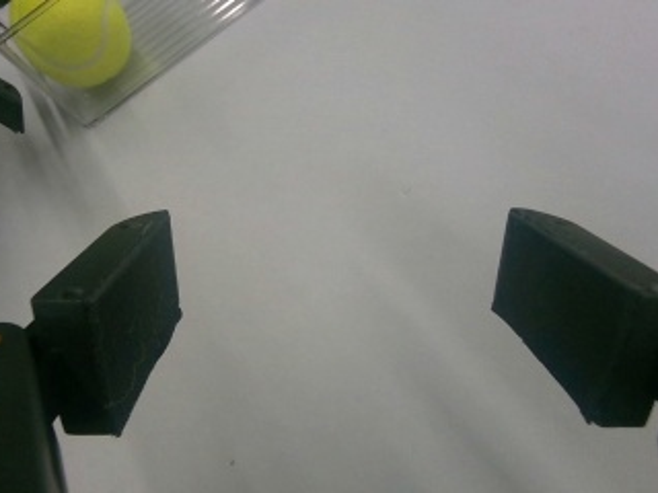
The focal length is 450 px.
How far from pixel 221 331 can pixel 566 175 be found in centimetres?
16.5

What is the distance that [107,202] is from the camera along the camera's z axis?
0.837ft

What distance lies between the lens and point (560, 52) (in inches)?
8.73

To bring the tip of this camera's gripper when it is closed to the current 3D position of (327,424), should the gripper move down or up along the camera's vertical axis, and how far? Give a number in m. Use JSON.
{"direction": "down", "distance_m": 0.063}

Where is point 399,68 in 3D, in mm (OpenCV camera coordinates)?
(38, -96, 243)

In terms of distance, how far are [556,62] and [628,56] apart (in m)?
0.029

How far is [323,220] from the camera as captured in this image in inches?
8.43

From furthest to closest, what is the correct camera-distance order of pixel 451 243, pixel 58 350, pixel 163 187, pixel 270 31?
pixel 270 31 > pixel 163 187 > pixel 451 243 > pixel 58 350

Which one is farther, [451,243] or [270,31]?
[270,31]

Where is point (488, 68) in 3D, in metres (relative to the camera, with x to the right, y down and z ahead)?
(0.080, -0.090, 0.229)

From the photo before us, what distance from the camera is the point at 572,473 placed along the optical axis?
0.491 feet

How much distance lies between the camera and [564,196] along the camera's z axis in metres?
0.191

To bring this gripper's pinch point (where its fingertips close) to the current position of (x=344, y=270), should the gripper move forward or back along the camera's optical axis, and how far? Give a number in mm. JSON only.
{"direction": "forward", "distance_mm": 88}

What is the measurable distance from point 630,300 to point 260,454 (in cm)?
14.8

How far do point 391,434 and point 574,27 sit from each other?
21.2 cm

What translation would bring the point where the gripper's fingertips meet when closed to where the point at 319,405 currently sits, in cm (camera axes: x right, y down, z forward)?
(-0.7, 5.7, 6.5)

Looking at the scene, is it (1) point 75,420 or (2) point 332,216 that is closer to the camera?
(1) point 75,420

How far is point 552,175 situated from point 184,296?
176 millimetres

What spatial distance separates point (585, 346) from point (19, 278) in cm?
27.9

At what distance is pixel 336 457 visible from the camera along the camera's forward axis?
168mm

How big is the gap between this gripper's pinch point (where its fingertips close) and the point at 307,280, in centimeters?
9.1

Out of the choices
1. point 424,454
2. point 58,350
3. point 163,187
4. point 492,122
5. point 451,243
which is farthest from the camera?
point 163,187

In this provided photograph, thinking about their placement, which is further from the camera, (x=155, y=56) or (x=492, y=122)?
(x=155, y=56)

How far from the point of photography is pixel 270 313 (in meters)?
0.200

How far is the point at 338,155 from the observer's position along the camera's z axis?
0.229 metres

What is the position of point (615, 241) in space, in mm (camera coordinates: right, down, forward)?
(111, -2, 178)

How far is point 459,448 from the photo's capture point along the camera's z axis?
0.160 meters
